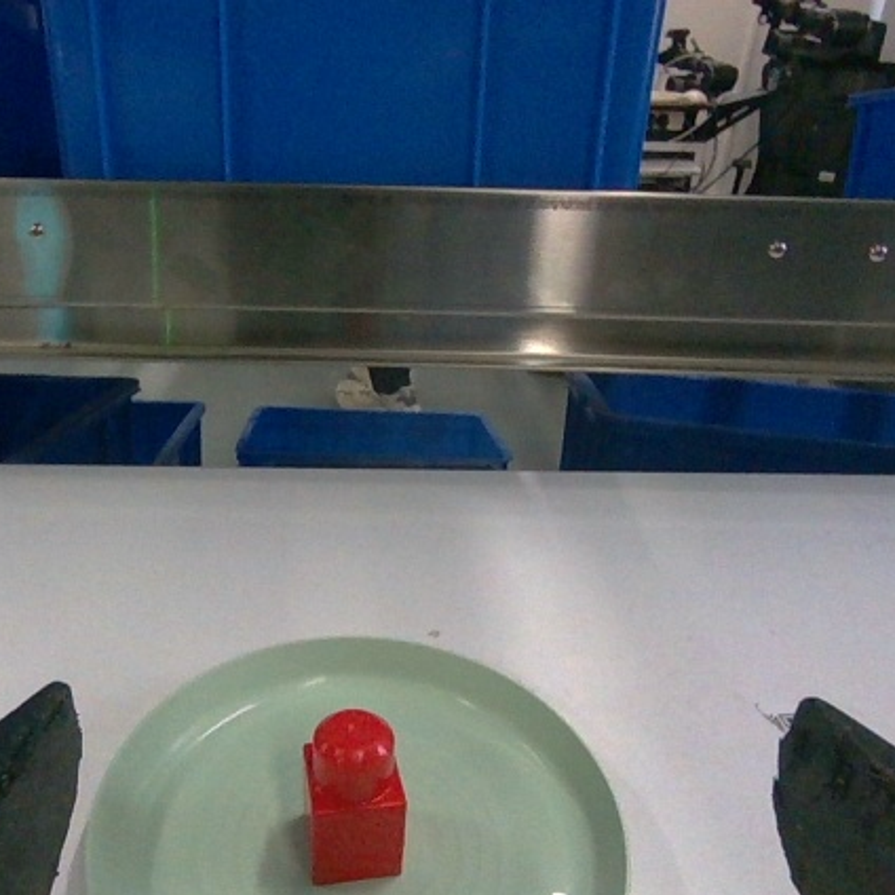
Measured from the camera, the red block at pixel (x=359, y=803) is 0.271 m away.
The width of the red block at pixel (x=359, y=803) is 0.031 m.
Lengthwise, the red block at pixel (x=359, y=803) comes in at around 0.059 m.
